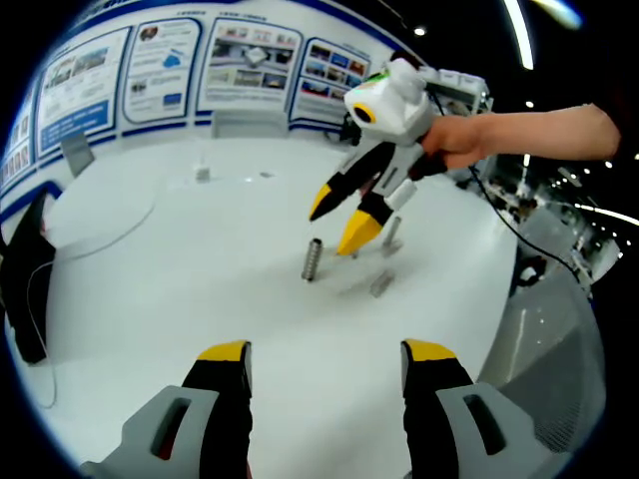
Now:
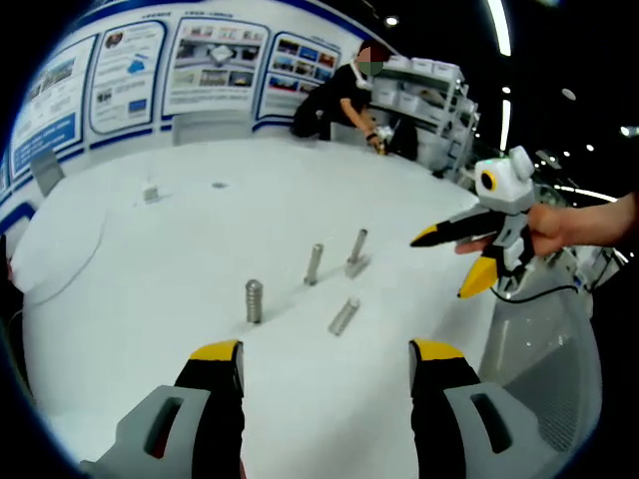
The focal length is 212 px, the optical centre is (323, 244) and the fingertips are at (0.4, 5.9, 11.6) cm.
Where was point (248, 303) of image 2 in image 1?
[307, 259]
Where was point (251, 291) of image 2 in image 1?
[313, 248]
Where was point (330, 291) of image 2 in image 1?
[370, 265]
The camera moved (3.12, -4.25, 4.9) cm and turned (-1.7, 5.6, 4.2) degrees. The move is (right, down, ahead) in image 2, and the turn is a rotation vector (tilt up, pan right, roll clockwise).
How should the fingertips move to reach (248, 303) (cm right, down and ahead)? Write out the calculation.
Same point in image 1: (307, 259)
Lens distortion: too large to triangulate
Depth ≈ 18.2 cm
Right of the camera ≈ -6.9 cm
Down from the camera ≈ 5.5 cm
From the fingertips = (right, down, depth) − fingertips = (-6.9, 5.5, 18.2) − (0.4, 5.9, 11.6) = (-7.3, -0.4, 6.6) cm
Between the fingers? no
